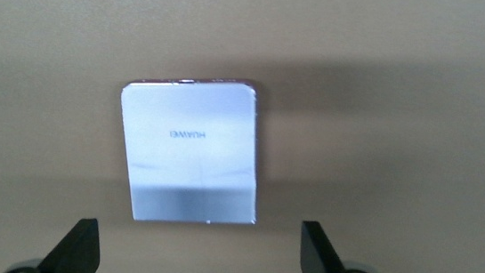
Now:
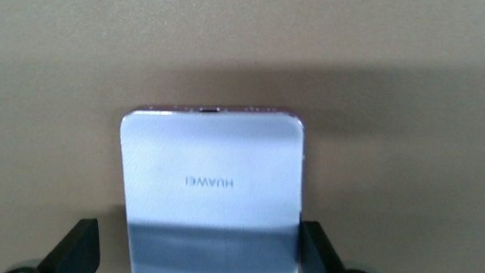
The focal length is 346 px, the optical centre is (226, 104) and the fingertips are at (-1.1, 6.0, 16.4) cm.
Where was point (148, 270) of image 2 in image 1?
[144, 206]
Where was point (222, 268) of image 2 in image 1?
[200, 200]
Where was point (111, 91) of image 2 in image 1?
[113, 69]
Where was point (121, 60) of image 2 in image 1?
[120, 45]
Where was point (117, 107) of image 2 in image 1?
[117, 81]
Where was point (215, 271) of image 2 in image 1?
[194, 204]
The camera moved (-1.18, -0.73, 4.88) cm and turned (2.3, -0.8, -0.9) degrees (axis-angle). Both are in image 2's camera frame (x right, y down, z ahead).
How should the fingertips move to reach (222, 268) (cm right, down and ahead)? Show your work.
In image 1: (200, 200)
Lens distortion: small
Without the rotation = (200, 200) rotated by (-2.3, 0.8, 0.9) degrees = (203, 215)
Shift in y = 215 − 268 = -53 px
Pixels from centre = 215 − 104 = 111 px
Depth = (focal length × move down − pixels from centre × move ahead) / shift = (346 × (-0.73) − 111 × 4.88) / (-53) = (-252.58 − 541.68) / (-53) = -794.26 / (-53) = 15.0 cm
Right of the camera = (x − centre x) × depth / focal length = (222 − 226) × 15.0 / 346 = -0.2 cm
Down from the camera = (y − centre y) × depth / focal length = (268 − 104) × 15.0 / 346 = 7.1 cm
Offset = (right, down, depth) − fingertips = (-0.2, 7.1, 15.0) − (-1.1, 6.0, 16.4) = (0.9, 1.1, -1.4) cm
Between the fingers? maybe
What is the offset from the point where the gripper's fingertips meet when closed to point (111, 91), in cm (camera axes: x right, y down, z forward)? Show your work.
In image 1: (113, 69)
Lens distortion: small
Without the rotation = (113, 69) rotated by (-2.3, 0.8, 0.9) degrees = (119, 81)
Shift in y = 81 − 91 = -10 px
Pixels from centre = 81 − 104 = -23 px
Depth = (focal length × move down − pixels from centre × move ahead) / shift = (346 × (-0.73) − (-23) × 4.88) / (-10) = (-252.58 − (-112.24)) / (-10) = -140.34 / (-10) = 14.0 cm
Right of the camera = (x − centre x) × depth / focal length = (111 − 226) × 14.0 / 346 = -4.7 cm
Down from the camera = (y − centre y) × depth / focal length = (91 − 104) × 14.0 / 346 = -0.5 cm
Offset = (right, down, depth) − fingertips = (-4.7, -0.5, 14.0) − (-1.1, 6.0, 16.4) = (-3.6, -6.5, -2.4) cm
Between the fingers? no
